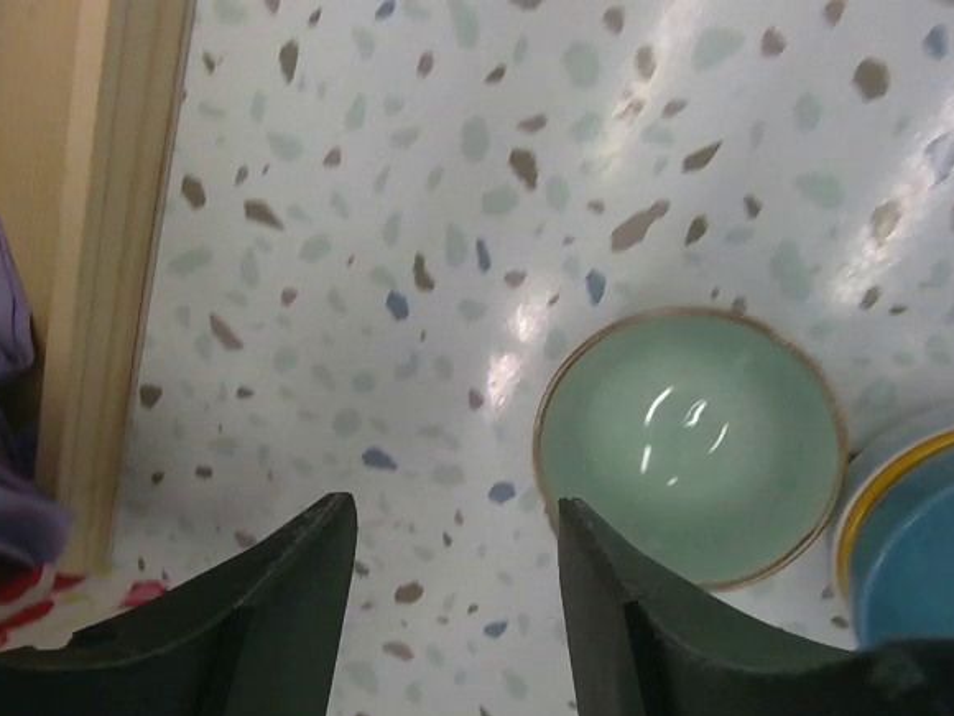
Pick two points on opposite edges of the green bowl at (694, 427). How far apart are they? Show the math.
Real size: about 11.5 cm
Edge pixels: (559, 372), (833, 504)
Apparent size = sqrt((833 - 559)^2 + (504 - 372)^2) = 304 px
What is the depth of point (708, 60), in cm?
27.0
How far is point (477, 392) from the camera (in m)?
0.339
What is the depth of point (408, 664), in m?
0.398
